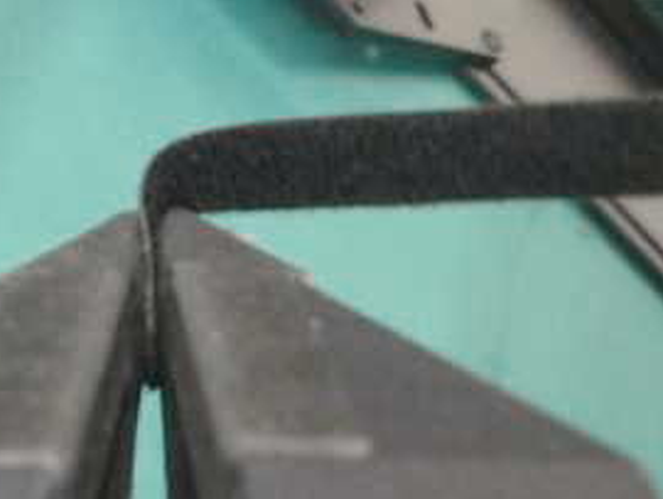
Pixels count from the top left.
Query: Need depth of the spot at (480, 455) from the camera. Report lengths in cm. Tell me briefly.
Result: It's about 9.9 centimeters away.
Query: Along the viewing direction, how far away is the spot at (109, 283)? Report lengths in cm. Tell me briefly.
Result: Roughly 13.4 centimeters from the viewpoint.
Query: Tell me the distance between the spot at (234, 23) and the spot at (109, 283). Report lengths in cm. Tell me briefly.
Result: Roughly 33.9 centimeters in a straight line.
